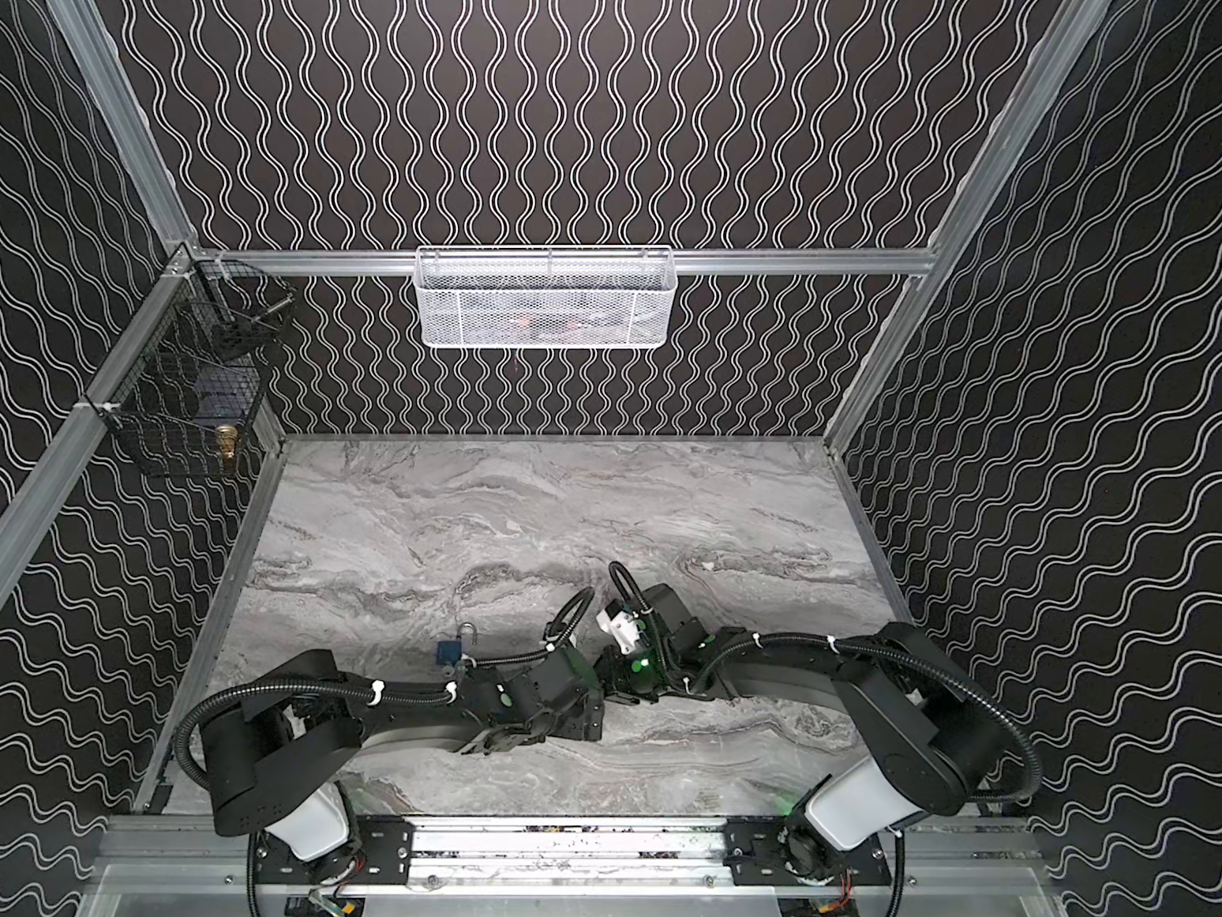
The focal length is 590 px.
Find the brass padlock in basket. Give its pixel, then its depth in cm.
(226, 434), 82.6 cm
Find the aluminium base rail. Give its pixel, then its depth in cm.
(445, 858), 76.8 cm
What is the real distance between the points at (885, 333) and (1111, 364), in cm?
41.9
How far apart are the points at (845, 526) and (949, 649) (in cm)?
25.9
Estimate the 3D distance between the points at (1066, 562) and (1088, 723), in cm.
18.6
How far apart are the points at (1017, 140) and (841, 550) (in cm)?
63.9
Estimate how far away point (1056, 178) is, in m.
0.743
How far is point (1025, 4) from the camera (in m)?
0.710
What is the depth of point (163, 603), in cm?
90.2
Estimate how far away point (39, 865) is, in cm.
66.3
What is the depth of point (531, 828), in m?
0.787
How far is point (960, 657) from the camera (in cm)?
90.4
